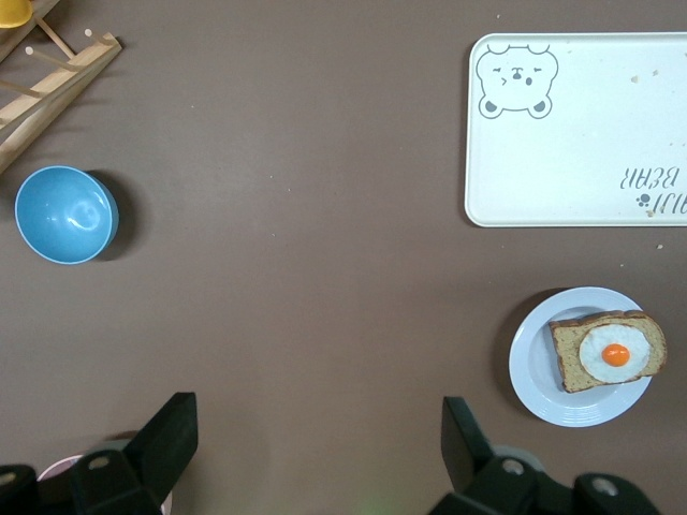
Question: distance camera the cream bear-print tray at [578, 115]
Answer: 23.3 inches.

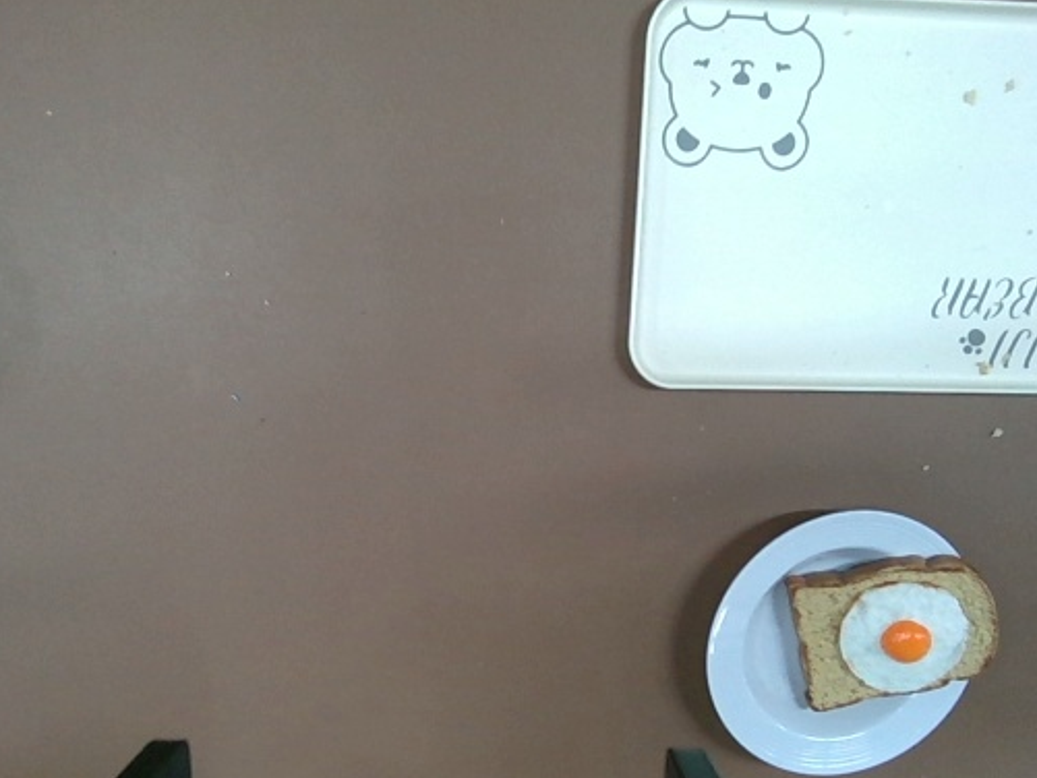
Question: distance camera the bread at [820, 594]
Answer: 23.3 inches.

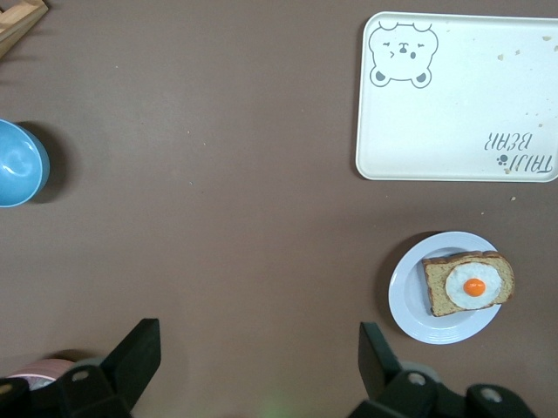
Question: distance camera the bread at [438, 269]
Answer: 23.0 inches.

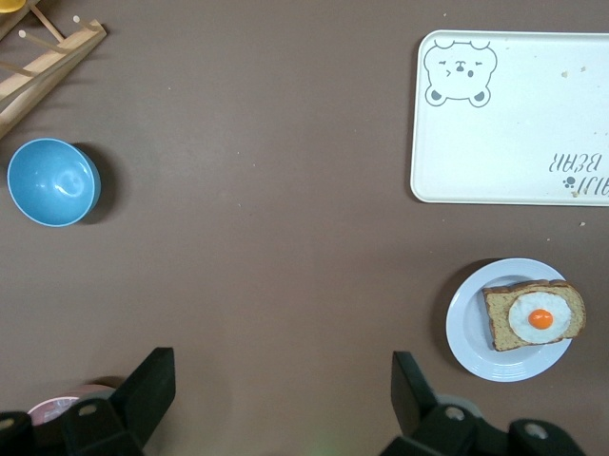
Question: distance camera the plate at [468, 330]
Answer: 24.9 inches.

